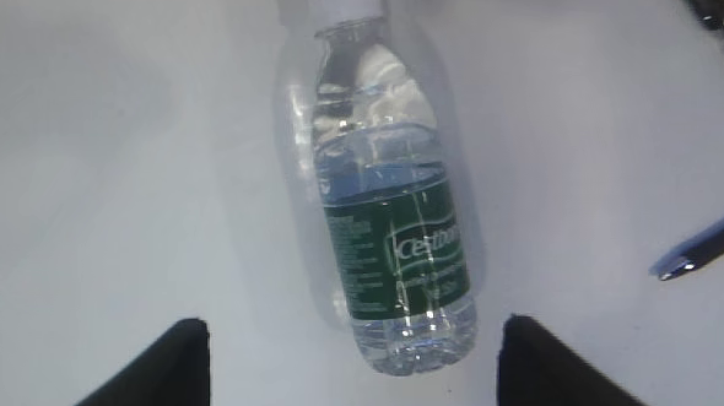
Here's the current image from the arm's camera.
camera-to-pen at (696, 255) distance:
31.8 centimetres
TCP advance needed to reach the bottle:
13.8 centimetres
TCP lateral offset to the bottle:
1.5 centimetres right
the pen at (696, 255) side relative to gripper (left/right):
right
